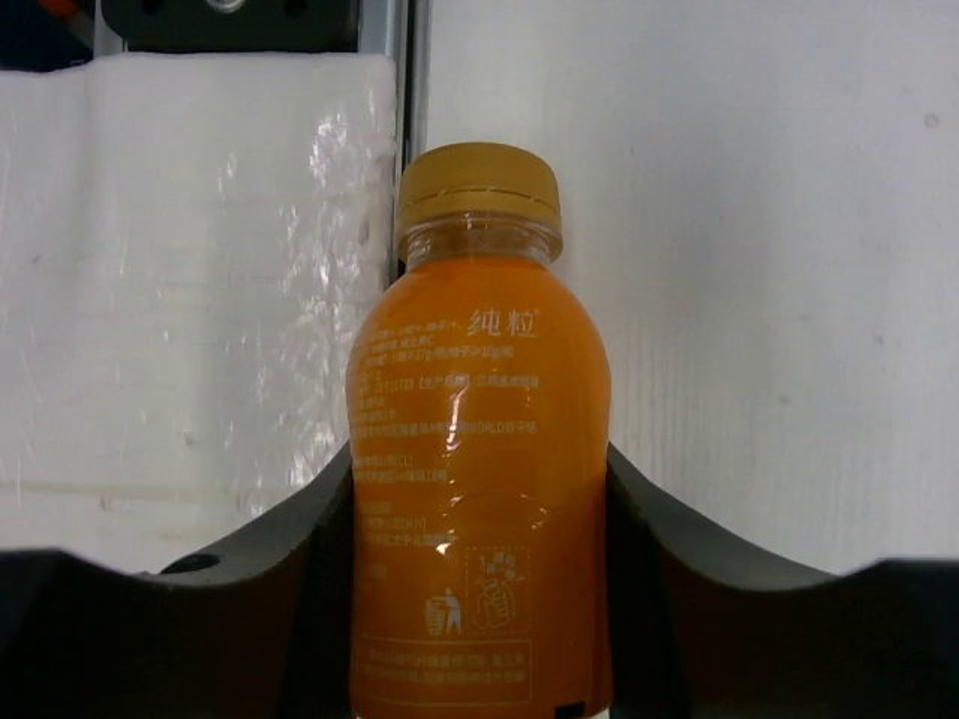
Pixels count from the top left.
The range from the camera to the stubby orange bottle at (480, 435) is 9.9 cm.
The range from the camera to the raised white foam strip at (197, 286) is 16.8 cm.
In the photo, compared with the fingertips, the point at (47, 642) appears lower.
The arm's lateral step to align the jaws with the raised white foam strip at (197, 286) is 8.3 cm left.
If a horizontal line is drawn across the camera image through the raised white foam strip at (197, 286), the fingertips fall below it.
